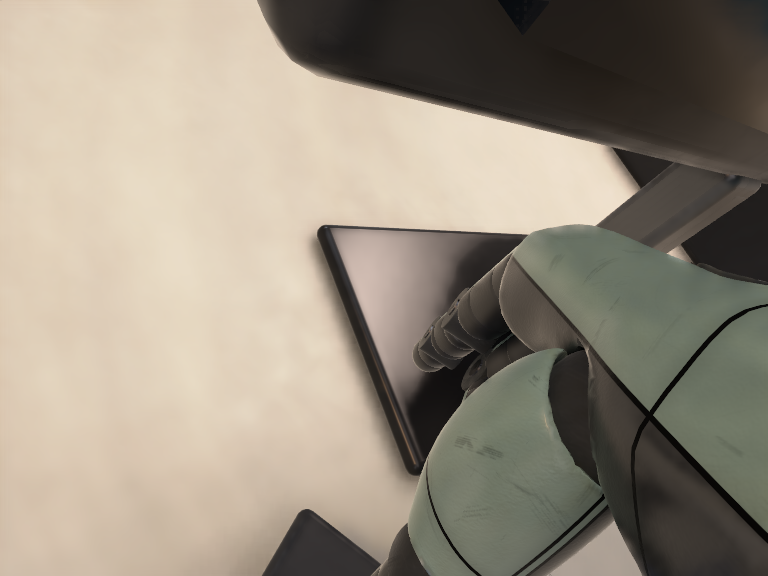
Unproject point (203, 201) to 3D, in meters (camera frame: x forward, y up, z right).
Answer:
(0.399, 0.062, -0.129)

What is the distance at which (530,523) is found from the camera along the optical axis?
0.282 ft

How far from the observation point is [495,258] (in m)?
0.53

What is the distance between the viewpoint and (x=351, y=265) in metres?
0.42

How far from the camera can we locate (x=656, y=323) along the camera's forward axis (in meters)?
0.07

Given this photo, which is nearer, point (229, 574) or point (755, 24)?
point (755, 24)

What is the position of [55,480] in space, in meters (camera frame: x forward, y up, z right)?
(0.259, -0.089, -0.152)

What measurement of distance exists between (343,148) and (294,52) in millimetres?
378

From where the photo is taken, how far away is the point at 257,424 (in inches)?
12.85

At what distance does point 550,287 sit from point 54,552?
0.25 m

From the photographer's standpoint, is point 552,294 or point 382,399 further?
point 382,399

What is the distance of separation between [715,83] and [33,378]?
31.8cm

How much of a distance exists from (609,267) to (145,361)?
0.918 ft

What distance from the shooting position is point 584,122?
0.728ft

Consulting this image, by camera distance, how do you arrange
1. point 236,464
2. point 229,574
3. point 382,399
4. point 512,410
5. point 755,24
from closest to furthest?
point 512,410 → point 755,24 → point 229,574 → point 236,464 → point 382,399

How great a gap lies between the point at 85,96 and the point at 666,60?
0.38 meters

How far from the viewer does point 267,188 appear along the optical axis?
44.1 cm

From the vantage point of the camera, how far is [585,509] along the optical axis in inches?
3.30

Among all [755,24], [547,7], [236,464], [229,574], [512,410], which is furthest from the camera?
[236,464]

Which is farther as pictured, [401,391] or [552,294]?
[401,391]

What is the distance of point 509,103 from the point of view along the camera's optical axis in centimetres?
19.4

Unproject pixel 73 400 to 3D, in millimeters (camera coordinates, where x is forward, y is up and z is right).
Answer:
(282, -57, -157)

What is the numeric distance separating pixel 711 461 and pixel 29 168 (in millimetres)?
389
